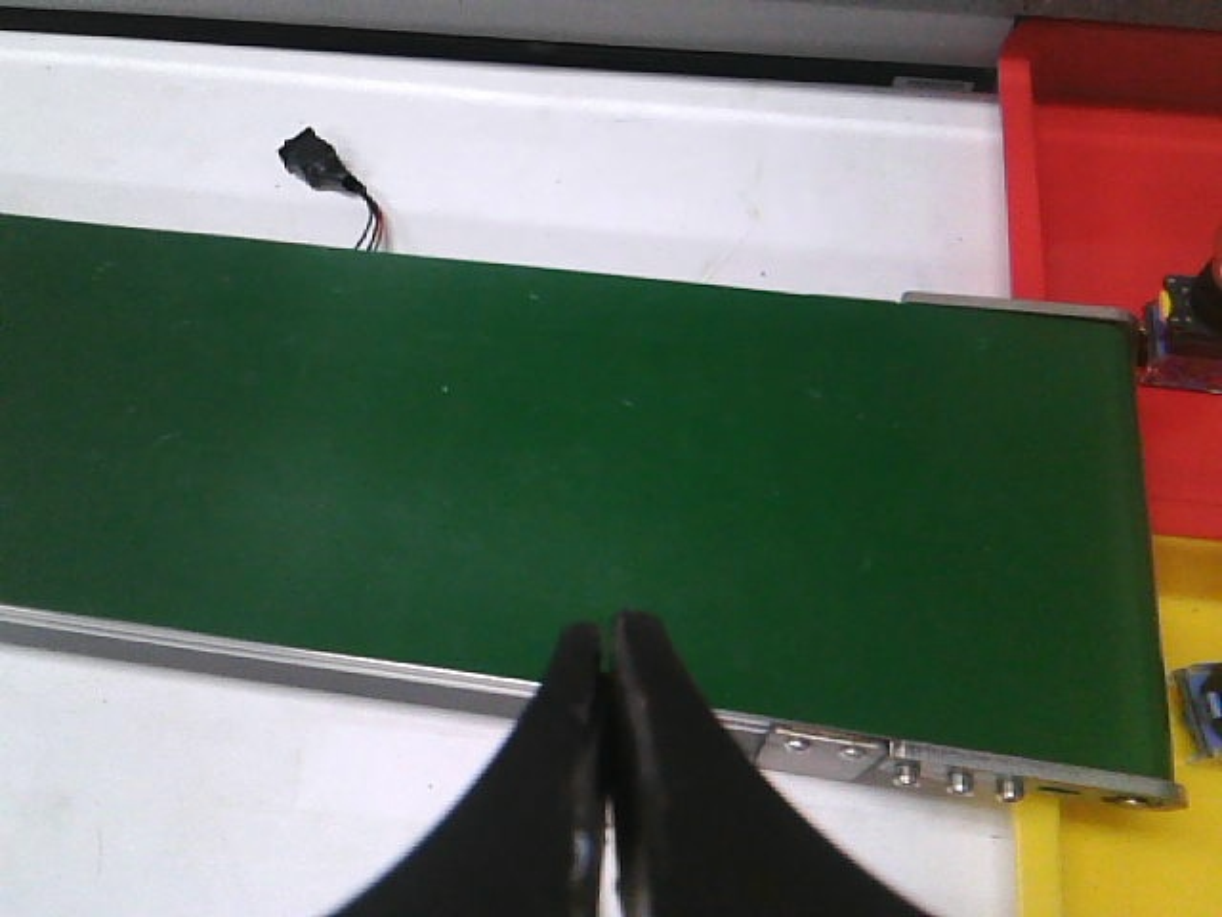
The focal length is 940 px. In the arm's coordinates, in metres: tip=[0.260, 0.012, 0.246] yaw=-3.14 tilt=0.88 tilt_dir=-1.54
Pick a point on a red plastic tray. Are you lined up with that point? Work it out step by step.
Red plastic tray: pixel (1110, 106)
Where the gripper would land if lowered vertically: (647, 850)
Error right in the picture ≈ 0.228 m
Error up in the picture ≈ 0.328 m
Picture right, in the arm's axes = (cos(yaw), sin(yaw)) = (cos(-3.14), sin(-3.14)) = (-1.000, -0.002)
Picture up, in the arm's axes = (-sin(yaw), cos(yaw)) = (0.002, -1.000)
Move = error right × picture right + error up × picture up = 0.228 × (-1.000, -0.002) + 0.328 × (0.002, -1.000) = (-0.227, -0.328) m
Goal = tip + move = (0.260, 0.012) + (-0.227, -0.328) = (0.033, -0.316) m
Length of the move = √((-0.227)² + (-0.328)²) = 0.399 m
Lined up (within 0.02 m)? 0.399 ≥ 0.02, so no
